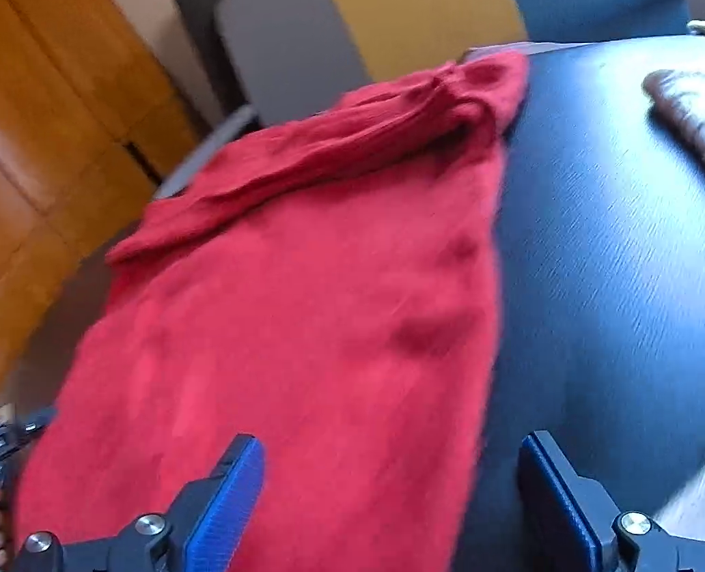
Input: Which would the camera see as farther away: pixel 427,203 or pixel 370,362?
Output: Looks like pixel 427,203.
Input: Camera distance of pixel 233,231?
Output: Roughly 302 millimeters from the viewpoint.
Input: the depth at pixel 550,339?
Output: The camera is 125 millimeters from pixel 550,339.
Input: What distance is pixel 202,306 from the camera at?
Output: 247 millimeters from the camera.
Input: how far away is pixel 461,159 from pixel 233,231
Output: About 171 millimeters, straight-line.
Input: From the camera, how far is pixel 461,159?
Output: Maybe 223 millimeters.
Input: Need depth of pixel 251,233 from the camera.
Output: Around 284 millimeters.
